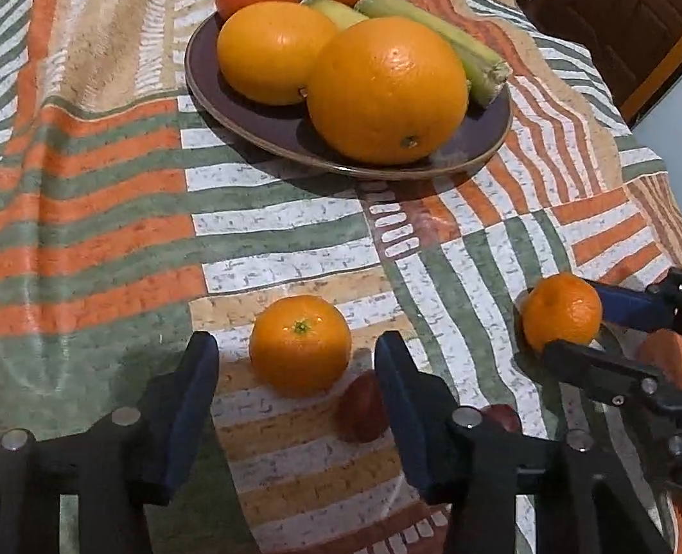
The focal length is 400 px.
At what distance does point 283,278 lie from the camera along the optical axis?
15.5cm

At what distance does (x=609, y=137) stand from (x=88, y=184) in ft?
1.120

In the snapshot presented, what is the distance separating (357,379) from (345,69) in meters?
0.111

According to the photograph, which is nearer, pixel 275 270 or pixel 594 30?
pixel 275 270

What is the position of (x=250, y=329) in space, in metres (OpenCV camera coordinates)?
(-0.034, 0.020, 0.145)

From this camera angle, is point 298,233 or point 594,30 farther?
point 594,30

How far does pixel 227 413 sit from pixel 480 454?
90 mm

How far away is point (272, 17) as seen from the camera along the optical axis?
0.152 metres

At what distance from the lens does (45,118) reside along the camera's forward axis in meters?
0.138

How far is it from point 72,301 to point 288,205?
10.2cm

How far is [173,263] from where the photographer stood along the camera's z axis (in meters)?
0.146

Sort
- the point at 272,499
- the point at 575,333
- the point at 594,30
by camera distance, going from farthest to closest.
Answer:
the point at 594,30 → the point at 575,333 → the point at 272,499

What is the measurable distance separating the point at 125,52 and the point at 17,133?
82 millimetres

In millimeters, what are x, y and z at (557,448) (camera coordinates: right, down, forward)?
(48, 38, 72)

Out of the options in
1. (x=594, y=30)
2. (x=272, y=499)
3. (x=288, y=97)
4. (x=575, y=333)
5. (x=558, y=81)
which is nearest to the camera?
(x=272, y=499)

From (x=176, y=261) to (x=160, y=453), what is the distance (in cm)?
9.4

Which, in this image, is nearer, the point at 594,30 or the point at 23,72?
the point at 23,72

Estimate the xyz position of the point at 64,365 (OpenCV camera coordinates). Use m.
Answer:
(-0.105, 0.037, 0.122)

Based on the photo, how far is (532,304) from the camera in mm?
158

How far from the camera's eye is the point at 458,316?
16.4cm

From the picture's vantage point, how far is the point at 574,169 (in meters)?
0.222

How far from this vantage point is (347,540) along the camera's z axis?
116 millimetres

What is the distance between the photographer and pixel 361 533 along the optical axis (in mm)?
118
